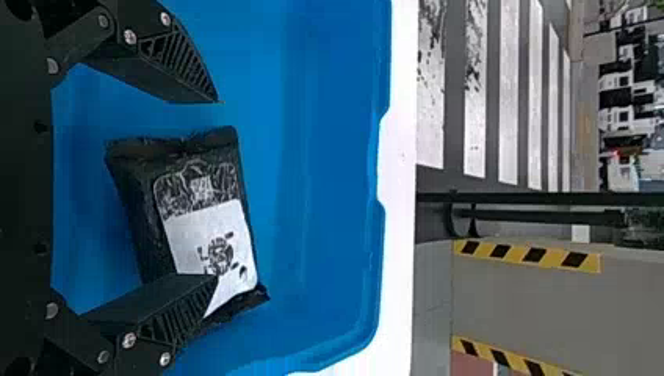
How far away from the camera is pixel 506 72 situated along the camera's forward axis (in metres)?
3.132

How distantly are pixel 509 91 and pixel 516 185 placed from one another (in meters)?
0.902

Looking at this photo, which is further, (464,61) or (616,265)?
(464,61)

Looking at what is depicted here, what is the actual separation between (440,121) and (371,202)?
2.023 meters

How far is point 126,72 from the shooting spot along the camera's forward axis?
151mm

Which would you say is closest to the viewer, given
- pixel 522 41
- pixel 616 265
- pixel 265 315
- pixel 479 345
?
pixel 265 315

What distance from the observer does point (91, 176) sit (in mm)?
200

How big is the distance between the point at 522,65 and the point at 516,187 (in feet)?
4.215

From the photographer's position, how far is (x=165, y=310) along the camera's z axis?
0.467ft

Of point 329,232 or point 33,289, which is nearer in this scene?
point 33,289

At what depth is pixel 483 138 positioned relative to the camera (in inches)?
106.47

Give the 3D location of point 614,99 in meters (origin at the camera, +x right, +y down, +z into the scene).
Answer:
(6.048, -1.898, 7.351)

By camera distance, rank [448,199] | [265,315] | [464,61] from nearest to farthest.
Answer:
1. [265,315]
2. [448,199]
3. [464,61]

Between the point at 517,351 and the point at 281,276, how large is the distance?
85.18 inches

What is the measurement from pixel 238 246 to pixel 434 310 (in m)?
2.081

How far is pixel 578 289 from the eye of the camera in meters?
1.786

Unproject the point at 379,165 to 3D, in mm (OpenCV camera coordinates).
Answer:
(53, -26, 422)

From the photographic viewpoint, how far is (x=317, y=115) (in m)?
0.323

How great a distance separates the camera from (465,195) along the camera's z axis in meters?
1.478

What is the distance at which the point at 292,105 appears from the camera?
31.6 centimetres

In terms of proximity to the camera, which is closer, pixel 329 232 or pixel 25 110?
pixel 25 110

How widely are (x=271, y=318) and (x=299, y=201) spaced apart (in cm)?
10.5

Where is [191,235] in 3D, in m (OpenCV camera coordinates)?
(-0.091, 0.031, 0.212)
